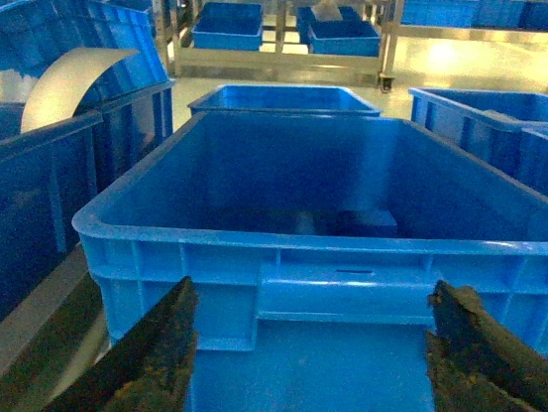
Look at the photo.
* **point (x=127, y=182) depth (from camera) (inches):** 12
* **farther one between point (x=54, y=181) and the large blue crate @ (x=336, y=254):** point (x=54, y=181)
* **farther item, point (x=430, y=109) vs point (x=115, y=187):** point (x=430, y=109)
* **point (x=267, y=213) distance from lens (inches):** 25
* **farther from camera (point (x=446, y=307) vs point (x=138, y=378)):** point (x=446, y=307)
